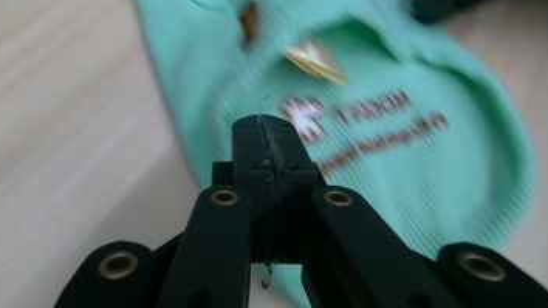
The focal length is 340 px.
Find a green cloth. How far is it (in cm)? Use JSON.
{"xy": [414, 133], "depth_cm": 16.4}
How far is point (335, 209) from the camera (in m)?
0.06
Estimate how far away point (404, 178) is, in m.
0.15
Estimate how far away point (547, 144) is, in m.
0.17
